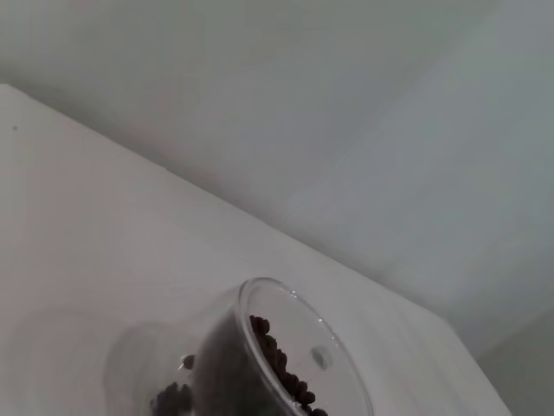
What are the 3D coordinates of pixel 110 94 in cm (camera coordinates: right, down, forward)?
(-12.0, -8.7, 39.8)

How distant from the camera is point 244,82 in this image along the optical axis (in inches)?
17.08

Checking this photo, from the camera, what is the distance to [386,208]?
62.5 cm

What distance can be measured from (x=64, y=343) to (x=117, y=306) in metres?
0.047

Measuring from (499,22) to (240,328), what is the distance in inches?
16.16

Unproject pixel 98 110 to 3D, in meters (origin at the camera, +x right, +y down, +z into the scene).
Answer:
(-0.131, -0.076, 0.403)

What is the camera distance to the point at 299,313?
27.9cm

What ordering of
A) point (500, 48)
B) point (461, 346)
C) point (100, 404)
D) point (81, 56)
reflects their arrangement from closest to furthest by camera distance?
point (100, 404), point (81, 56), point (500, 48), point (461, 346)

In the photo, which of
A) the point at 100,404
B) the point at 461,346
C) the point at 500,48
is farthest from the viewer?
the point at 461,346

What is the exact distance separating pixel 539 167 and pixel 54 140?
58.5cm

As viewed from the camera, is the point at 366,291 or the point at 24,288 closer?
the point at 24,288

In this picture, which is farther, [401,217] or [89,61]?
[401,217]

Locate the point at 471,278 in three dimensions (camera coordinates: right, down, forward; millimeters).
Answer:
(310, 106, 823)

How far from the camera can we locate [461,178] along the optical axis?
0.635m

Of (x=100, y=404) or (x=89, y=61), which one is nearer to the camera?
(x=100, y=404)

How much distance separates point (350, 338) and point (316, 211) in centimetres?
14.3

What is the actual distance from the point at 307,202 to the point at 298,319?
29.5cm

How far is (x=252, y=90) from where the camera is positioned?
44.1 centimetres

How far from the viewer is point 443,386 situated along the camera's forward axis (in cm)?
64.4

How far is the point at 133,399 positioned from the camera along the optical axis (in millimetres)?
251

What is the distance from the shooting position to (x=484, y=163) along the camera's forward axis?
2.071 feet

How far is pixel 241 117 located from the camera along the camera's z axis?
17.95 inches

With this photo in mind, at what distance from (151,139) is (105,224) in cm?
12.6
